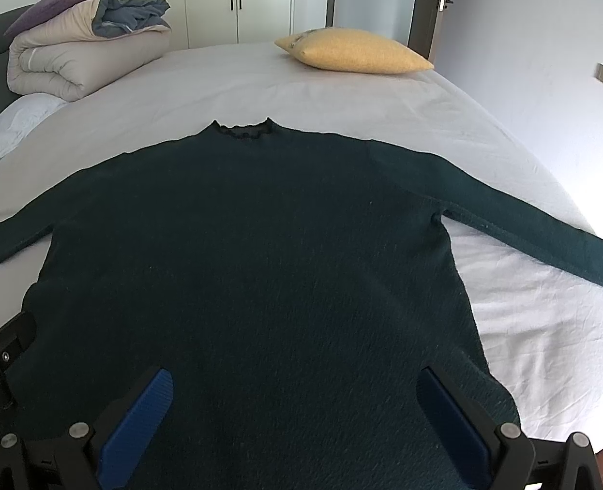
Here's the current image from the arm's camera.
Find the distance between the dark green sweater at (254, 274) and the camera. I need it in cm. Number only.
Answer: 26.1
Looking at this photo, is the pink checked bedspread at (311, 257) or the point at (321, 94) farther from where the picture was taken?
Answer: not visible
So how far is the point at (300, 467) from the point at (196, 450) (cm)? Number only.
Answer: 7.2
